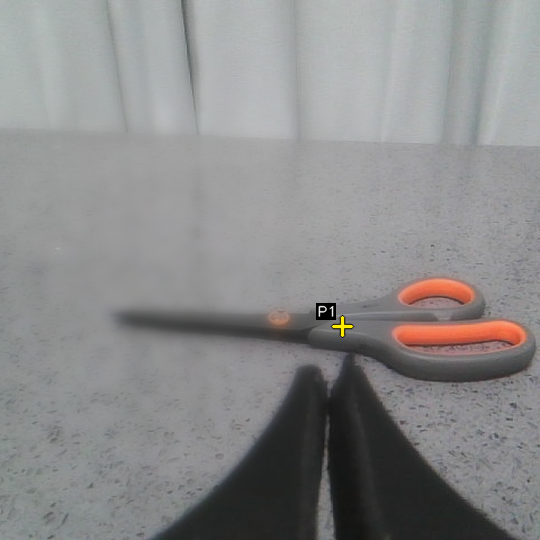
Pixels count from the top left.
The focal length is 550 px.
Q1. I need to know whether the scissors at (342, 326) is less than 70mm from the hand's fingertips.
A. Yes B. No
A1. B.

